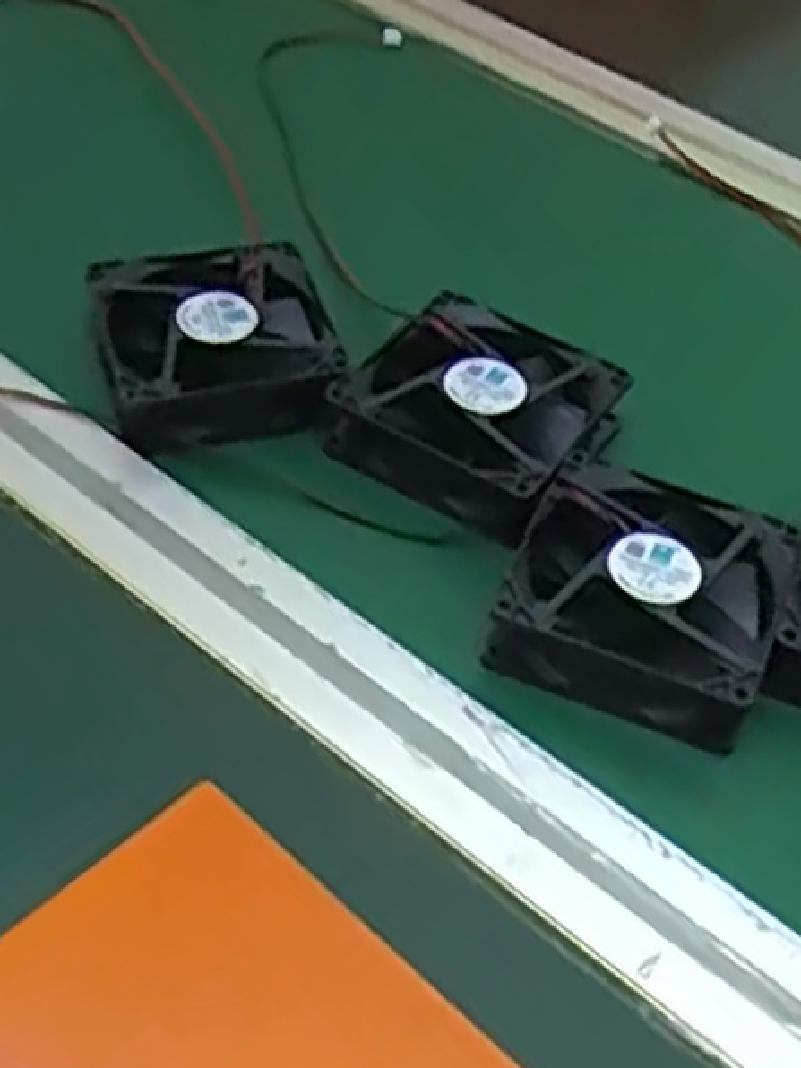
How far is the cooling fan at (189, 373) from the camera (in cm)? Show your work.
Edges: (99, 362), (334, 327)
Physical size ≈ 8.5 cm
Size in the image = √((334 - 99)² + (362 - 327)²) = 238 px
Focal length ≈ 1370 px
Distance from the camera = focal length · physical size / size in the image = 1370 · 8.5 / 238 = 48.9 cm
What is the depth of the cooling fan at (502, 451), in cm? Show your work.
Edges: (380, 347), (593, 451)
Physical size ≈ 8.3 cm
Size in the image = √((593 - 380)² + (451 - 347)²) = 237 px
Distance from the camera = focal length · physical size / size in the image = 1370 · 8.3 / 237 = 48.0 cm
